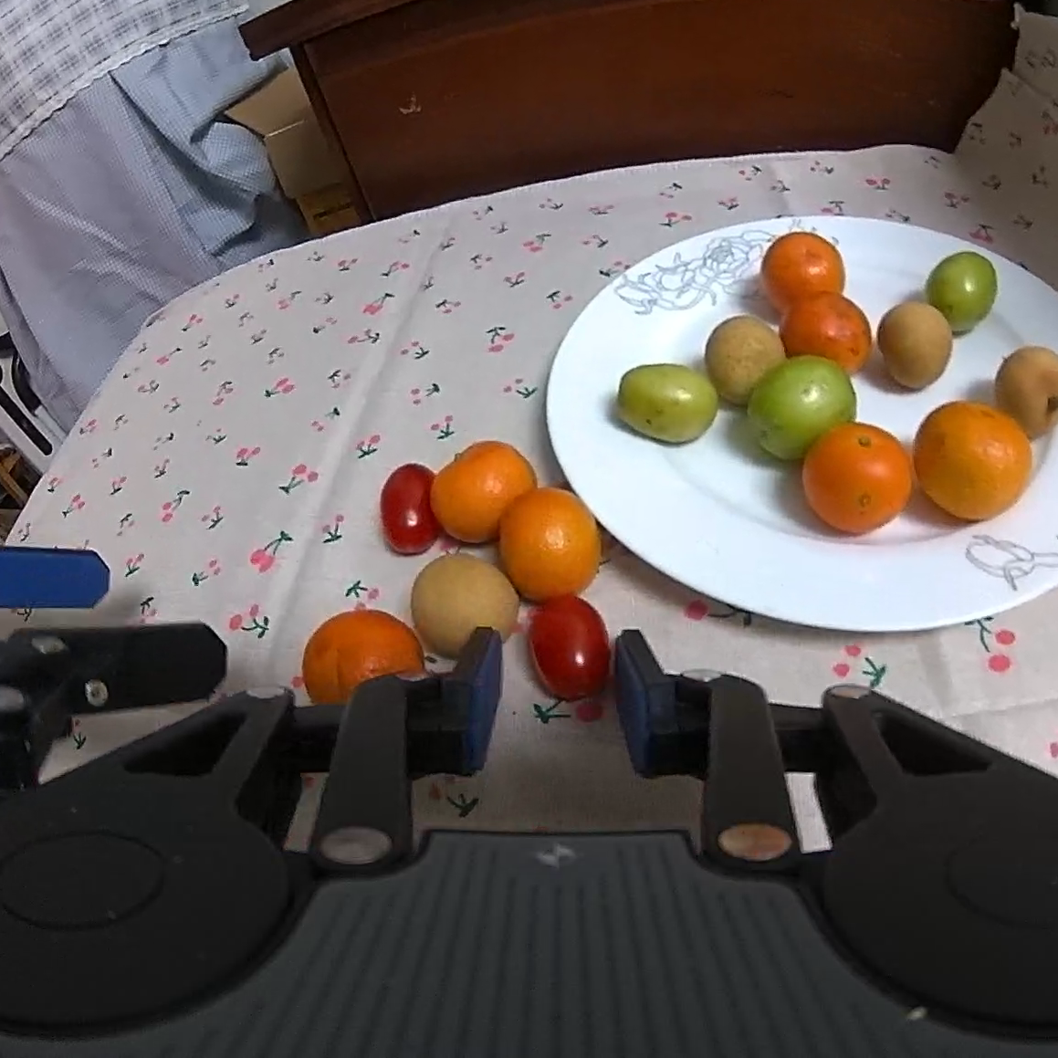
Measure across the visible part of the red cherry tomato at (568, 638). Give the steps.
True size ≈ 2.6 cm
Edges: (558, 598), (583, 698)
Size in pixels = √((583 - 558)² + (698 - 598)²) = 103 px
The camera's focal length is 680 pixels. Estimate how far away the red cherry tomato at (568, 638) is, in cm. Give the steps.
Depth = focal length × true size / size in pixels = 680 × 2.6 / 103 = 17.2 cm
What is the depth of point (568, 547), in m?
0.18
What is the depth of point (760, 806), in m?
0.06
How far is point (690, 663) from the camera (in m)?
0.17
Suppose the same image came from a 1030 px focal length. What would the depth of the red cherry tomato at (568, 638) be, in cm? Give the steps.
Depth = focal length × true size / size in pixels = 1030 × 2.6 / 103 = 26.0 cm
